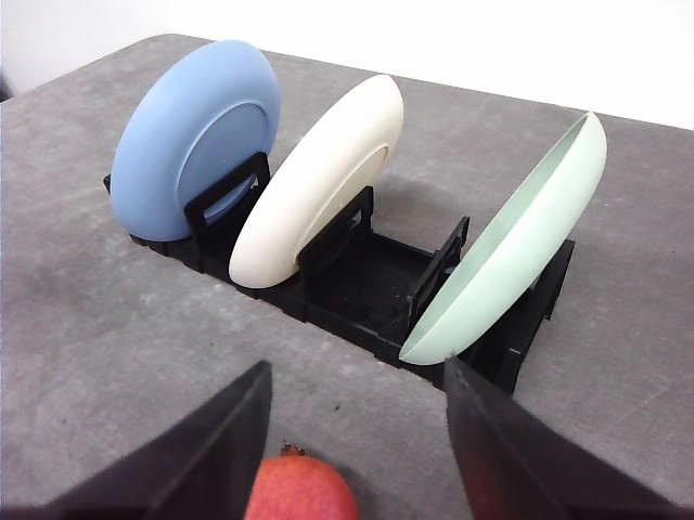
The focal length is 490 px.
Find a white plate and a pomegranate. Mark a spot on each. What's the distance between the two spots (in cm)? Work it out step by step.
White plate: pixel (316, 196), depth ≈ 32.4 cm
Pomegranate: pixel (299, 489), depth ≈ 25.5 cm
Gap across the image ≈ 16.1 cm
Depth gap = 32.4 − 25.5 = 6.9 cm
Total distance = √(gap across the image² + depth gap²) = √(16.1² + 6.9²) = 17.5 cm
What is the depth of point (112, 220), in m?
0.549
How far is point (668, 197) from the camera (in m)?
0.527
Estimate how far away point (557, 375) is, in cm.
37.7
